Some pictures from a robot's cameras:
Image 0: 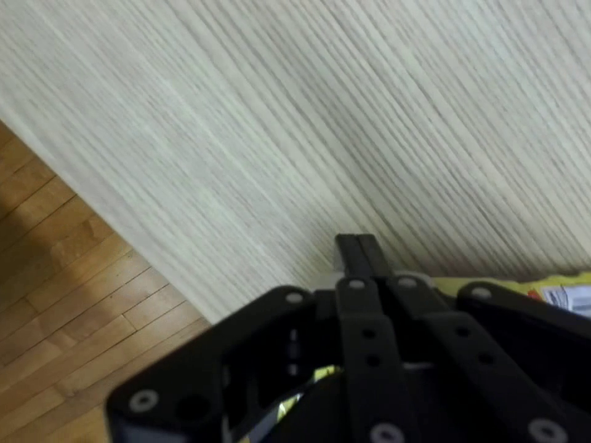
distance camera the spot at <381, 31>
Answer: 19.2 centimetres
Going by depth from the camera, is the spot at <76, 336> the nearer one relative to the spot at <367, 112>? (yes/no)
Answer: no
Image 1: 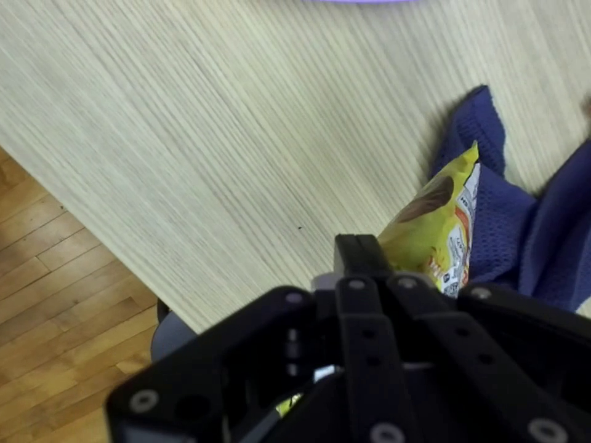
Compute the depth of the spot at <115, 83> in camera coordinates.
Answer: 30.2 centimetres
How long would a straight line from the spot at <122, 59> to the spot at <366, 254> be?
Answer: 23.6 centimetres
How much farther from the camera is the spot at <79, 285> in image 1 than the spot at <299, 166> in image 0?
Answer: 97.2 centimetres
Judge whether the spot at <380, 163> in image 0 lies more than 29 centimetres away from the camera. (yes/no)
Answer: no
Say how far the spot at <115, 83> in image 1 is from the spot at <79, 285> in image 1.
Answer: 103.1 centimetres
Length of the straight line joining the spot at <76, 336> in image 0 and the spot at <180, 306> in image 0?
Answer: 29.8 centimetres
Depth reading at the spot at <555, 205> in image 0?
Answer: 21.7 centimetres
